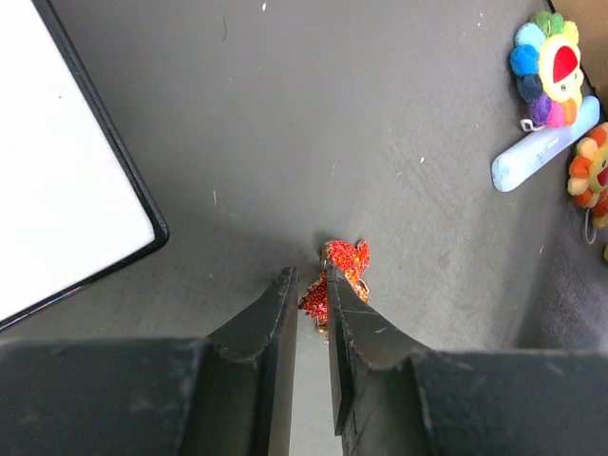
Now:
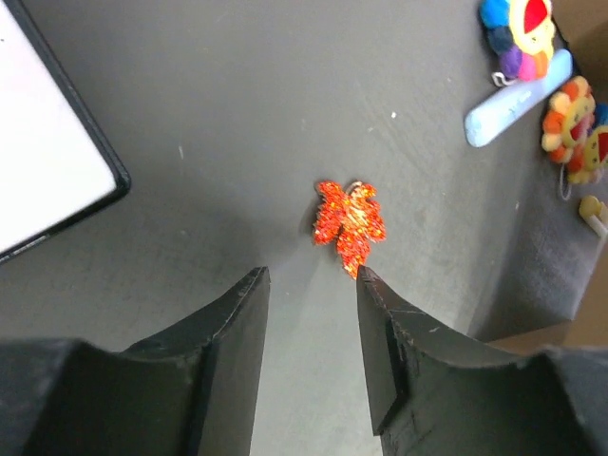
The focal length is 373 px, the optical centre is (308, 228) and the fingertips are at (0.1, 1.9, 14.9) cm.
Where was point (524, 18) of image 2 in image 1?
[554, 67]
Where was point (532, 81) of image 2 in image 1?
[560, 127]
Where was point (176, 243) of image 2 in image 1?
[203, 286]
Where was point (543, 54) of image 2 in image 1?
[572, 102]
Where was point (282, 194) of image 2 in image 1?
[308, 238]
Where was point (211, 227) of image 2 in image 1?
[238, 270]
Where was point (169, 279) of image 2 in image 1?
[193, 322]
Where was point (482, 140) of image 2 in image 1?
[508, 185]
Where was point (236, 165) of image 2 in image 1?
[265, 210]
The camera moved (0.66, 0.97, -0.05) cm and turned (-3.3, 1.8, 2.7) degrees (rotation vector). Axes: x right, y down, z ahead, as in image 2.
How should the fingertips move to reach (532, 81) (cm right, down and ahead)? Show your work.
Same point in image 1: (560, 127)
Lens distortion: small, but there's too little parallax to triangulate reliably
Estimated depth ≈ 24.2 cm
Right of the camera ≈ 14.7 cm
Down from the camera ≈ -9.7 cm
From the fingertips = (right, down, depth) - fingertips = (14.7, -9.7, 24.2) - (0.1, 1.9, 14.9) = (14.6, -11.6, 9.3) cm
Between the fingers? no
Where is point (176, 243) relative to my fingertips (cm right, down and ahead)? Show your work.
Same point in image 1: (203, 286)
Lens distortion: small
With the camera's turn undone = (203, 286) rotated by (3.3, -1.8, -2.7) degrees = (193, 270)
Parallax in y = 270 - 243 = 27 px
Pixels from centre = 270 - 228 = 42 px
Depth = (focal length * move down - pixels from centre * move ahead) / parallax = (373 * 0.97 - 42 * (-0.05)) / 27 = (361.81 - (-2.1)) / 27 = 363.91 / 27 = 13.5 cm
Right of the camera = (x - centre x) * depth / focal length = (176 - 308) * 13.5 / 373 = -4.8 cm
Down from the camera = (y - centre y) * depth / focal length = (243 - 228) * 13.5 / 373 = 0.5 cm
From the fingertips = (right, down, depth) - fingertips = (-4.8, 0.5, 13.5) - (0.1, 1.9, 14.9) = (-4.9, -1.4, -1.4) cm
Between the fingers? no
